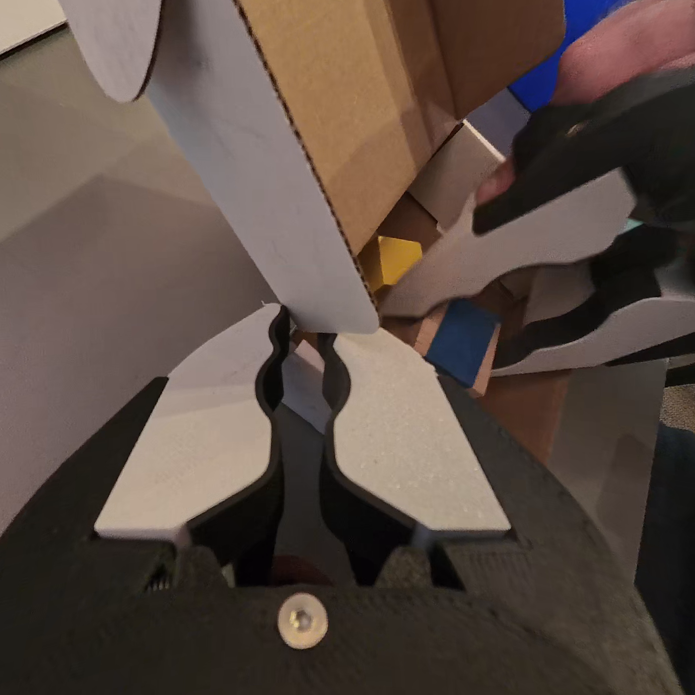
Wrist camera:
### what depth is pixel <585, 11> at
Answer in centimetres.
28.4 centimeters

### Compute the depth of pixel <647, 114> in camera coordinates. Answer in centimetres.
10.6 centimeters

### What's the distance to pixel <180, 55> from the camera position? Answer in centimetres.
6.7 centimeters

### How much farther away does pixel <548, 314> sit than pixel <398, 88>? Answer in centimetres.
3.0 centimeters

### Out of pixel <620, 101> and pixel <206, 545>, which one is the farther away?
pixel <620, 101>

